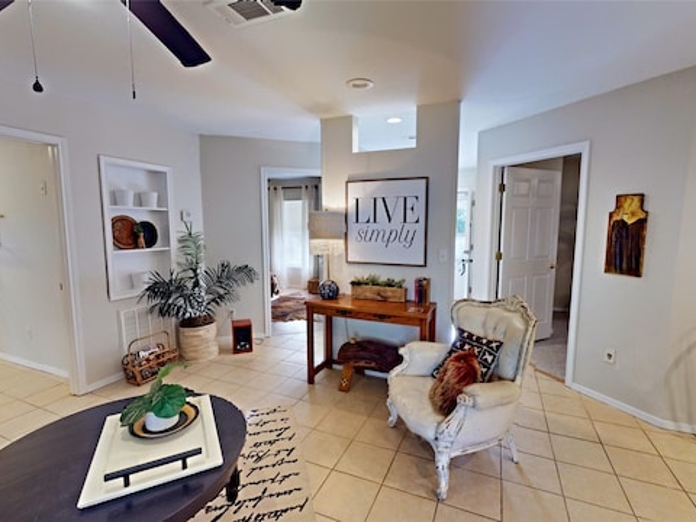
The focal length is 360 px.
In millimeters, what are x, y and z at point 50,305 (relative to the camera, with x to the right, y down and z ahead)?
(-2845, 422, 3444)

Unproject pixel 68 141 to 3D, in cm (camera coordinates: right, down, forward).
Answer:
(-225, -97, 291)

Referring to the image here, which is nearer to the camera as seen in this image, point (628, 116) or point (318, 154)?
point (628, 116)

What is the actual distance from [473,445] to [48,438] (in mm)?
2049

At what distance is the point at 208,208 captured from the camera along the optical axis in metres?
4.22

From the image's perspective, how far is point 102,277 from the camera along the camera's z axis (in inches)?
127

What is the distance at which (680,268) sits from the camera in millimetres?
2410

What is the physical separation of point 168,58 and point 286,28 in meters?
0.87

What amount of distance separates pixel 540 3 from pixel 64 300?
3.89 metres

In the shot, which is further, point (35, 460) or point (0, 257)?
point (0, 257)

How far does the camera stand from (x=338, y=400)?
9.66ft

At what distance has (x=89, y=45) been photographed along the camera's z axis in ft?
6.72

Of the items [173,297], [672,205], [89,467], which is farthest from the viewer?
[173,297]

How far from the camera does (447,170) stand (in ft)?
9.89

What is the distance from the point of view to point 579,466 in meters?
2.13

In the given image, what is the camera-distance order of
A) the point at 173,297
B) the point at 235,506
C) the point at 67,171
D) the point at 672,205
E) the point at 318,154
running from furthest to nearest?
the point at 318,154, the point at 173,297, the point at 67,171, the point at 672,205, the point at 235,506

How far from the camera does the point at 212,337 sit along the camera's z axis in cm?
383

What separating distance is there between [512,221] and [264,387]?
3.08m

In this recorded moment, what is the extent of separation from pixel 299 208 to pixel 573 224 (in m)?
4.59

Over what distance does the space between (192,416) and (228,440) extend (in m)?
0.20

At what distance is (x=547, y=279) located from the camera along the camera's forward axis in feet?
13.9

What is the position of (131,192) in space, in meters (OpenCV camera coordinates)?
(-2.07, -0.66, 3.44)
